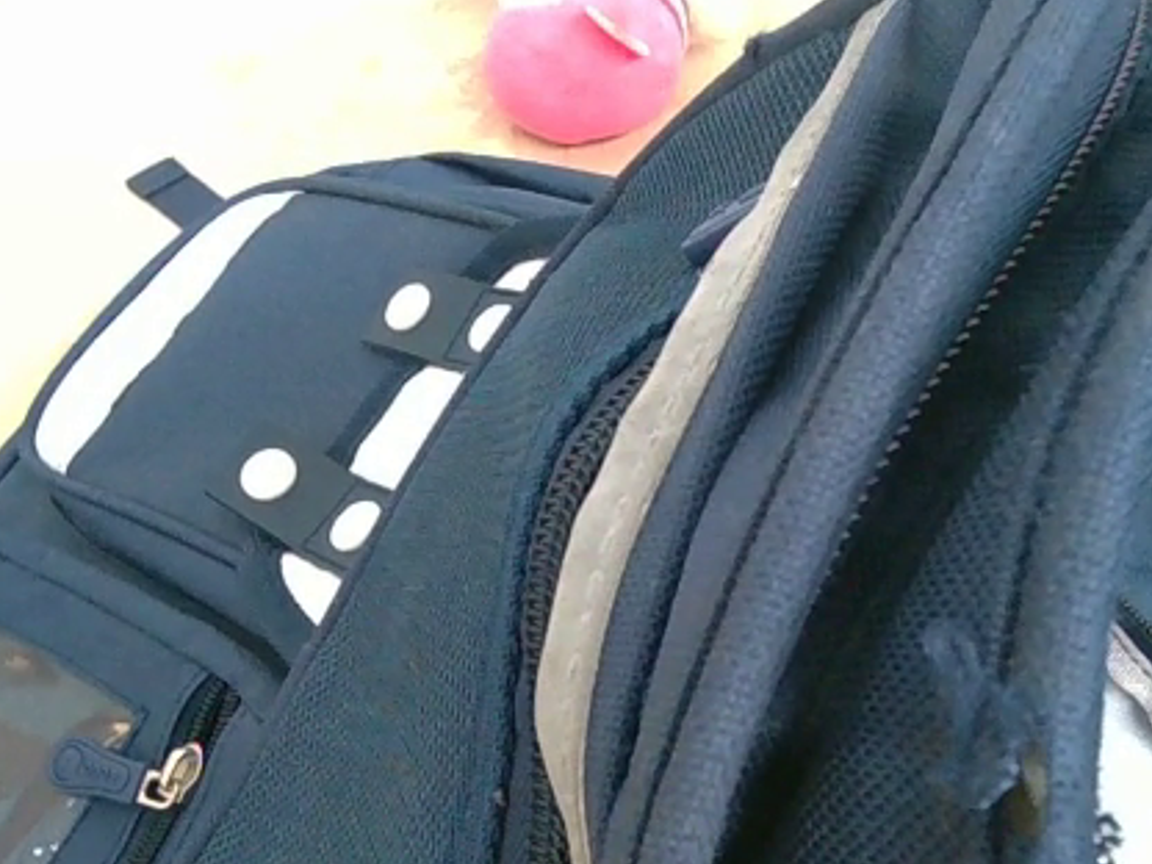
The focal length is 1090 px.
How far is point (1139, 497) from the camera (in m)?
0.07
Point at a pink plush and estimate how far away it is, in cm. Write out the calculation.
Pixel: (585, 45)
Endpoints: (490, 26), (692, 42)
Size in the image = √((692 − 490)² + (42 − 26)²) = 203 px
Real size ≈ 8.9 cm
Distance from the camera = focal length × real size / size in the image = 1090 × 8.9 / 203 = 47.8 cm
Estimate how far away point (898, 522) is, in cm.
8.2
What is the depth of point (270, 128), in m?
0.51
